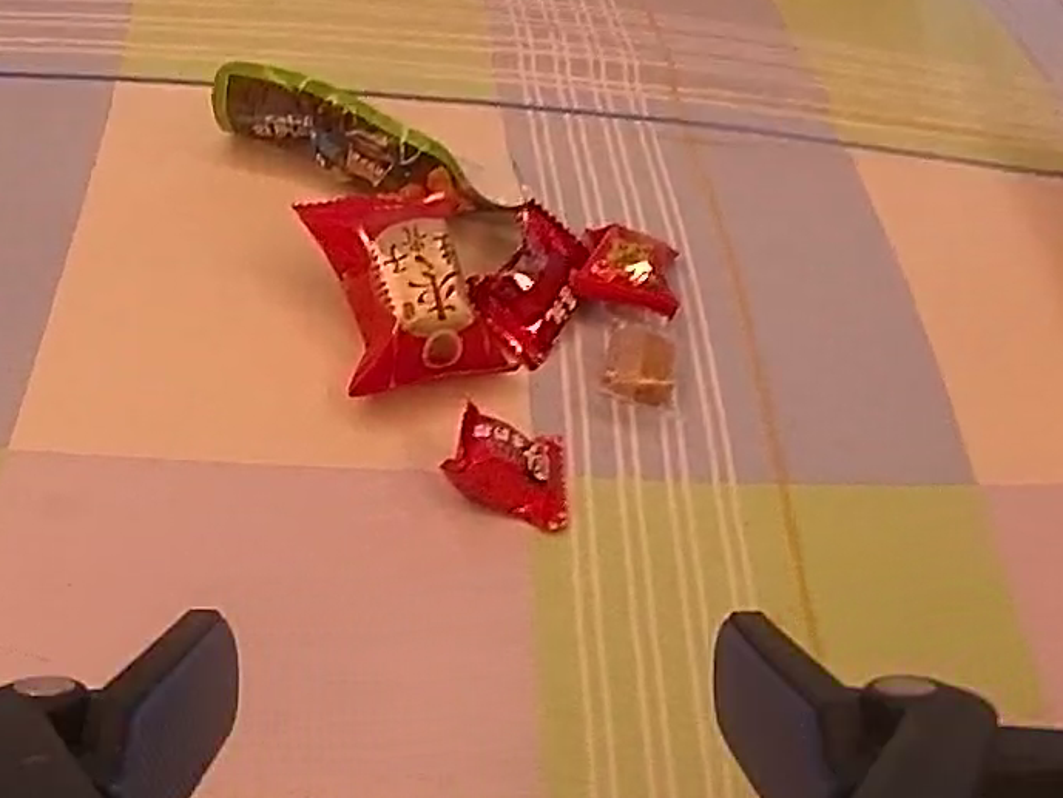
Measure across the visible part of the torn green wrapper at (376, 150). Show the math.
Physical size ≈ 9.6 cm
Endpoints: (213, 78), (471, 192)
Apparent size = √((471 - 213)² + (192 - 78)²) = 282 px
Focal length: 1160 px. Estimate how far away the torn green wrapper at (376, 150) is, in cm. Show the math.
Depth = focal length × physical size / apparent size = 1160 × 9.6 / 282 = 39.5 cm
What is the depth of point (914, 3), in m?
0.574
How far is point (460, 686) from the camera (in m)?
0.278
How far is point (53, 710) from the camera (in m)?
0.095
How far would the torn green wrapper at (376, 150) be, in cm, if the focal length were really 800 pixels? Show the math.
Depth = focal length × physical size / apparent size = 800 × 9.6 / 282 = 27.2 cm
